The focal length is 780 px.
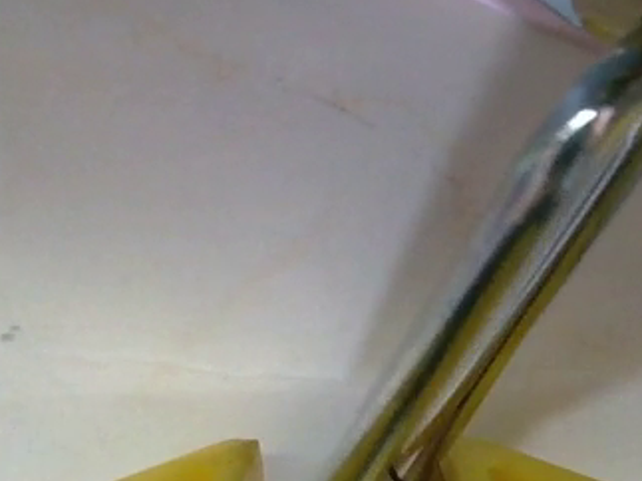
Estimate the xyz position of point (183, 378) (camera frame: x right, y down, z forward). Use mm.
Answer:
(-18, 18, 103)

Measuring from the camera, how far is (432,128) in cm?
9.6

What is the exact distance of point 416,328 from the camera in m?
0.095

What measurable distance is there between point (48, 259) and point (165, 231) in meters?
0.016

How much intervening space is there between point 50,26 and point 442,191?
5.4 centimetres

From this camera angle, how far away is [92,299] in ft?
0.338

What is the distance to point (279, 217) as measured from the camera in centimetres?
9.9

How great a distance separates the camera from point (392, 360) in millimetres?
94

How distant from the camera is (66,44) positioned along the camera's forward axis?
0.325ft

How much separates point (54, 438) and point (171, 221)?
33 mm

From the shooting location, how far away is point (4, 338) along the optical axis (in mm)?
105

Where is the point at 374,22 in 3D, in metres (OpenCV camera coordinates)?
(0.007, -0.027, 0.095)

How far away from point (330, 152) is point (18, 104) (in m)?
0.041

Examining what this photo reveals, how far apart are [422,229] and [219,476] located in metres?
0.038

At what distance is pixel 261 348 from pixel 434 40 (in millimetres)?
45

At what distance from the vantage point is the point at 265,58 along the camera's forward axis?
97mm

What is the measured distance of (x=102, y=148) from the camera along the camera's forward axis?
0.100 metres

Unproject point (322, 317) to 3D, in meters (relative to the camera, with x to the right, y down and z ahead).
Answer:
(0.000, 0.010, 0.100)
